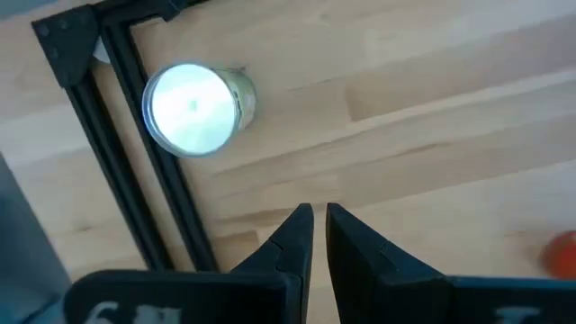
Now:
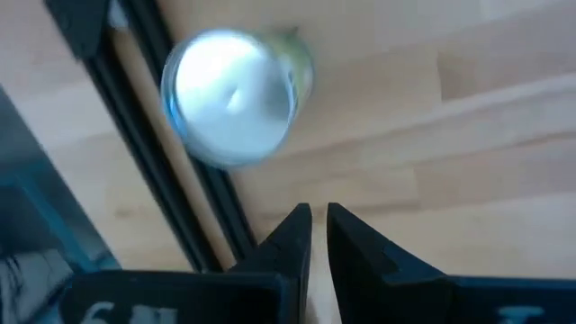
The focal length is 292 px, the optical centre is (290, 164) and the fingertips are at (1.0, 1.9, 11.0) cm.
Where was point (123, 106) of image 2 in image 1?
[98, 126]
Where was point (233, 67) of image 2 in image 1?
[195, 89]
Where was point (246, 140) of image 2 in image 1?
[204, 141]
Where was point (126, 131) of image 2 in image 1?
[98, 146]
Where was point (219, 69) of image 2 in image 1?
[184, 91]
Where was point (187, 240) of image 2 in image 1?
[149, 250]
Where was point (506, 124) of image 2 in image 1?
[398, 137]
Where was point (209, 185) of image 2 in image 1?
[172, 195]
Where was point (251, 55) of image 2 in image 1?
[208, 80]
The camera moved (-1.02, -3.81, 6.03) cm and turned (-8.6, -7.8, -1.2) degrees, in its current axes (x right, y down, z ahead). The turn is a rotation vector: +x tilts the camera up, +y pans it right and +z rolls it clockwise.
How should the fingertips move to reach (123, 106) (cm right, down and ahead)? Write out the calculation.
Same point in image 1: (98, 126)
Lens distortion: small
Without the rotation = (98, 126) rotated by (8.6, 7.8, 1.2) degrees = (147, 81)
Shift in y = 81 - 106 = -25 px
Pixels from centre = 81 - 164 = -83 px
Depth = (focal length * move down - pixels from centre * move ahead) / shift = (292 * (-3.81) - (-83) * 6.03) / (-25) = (-1112.52 - (-500.49)) / (-25) = -612.03 / (-25) = 24.5 cm
Right of the camera ~ -14.2 cm
Down from the camera ~ -4.9 cm
From the fingertips = (right, down, depth) - fingertips = (-14.2, -4.9, 24.5) - (1.0, 1.9, 11.0) = (-15.2, -6.8, 13.5) cm
Between the fingers? no
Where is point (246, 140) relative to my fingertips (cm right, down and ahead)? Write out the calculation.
Same point in image 1: (204, 141)
Lens distortion: small
Without the rotation = (204, 141) rotated by (8.6, 7.8, 1.2) degrees = (245, 96)
Shift in y = 96 - 140 = -44 px
Pixels from centre = 96 - 164 = -68 px
Depth = (focal length * move down - pixels from centre * move ahead) / shift = (292 * (-3.81) - (-68) * 6.03) / (-44) = (-1112.52 - (-410.04)) / (-44) = -702.48 / (-44) = 16.0 cm
Right of the camera = (x - centre x) * depth / focal length = (246 - 290) * 16.0 / 292 = -2.4 cm
Down from the camera = (y - centre y) * depth / focal length = (140 - 164) * 16.0 / 292 = -1.3 cm
From the fingertips = (right, down, depth) - fingertips = (-2.4, -1.3, 16.0) - (1.0, 1.9, 11.0) = (-3.4, -3.2, 5.0) cm
Between the fingers? no
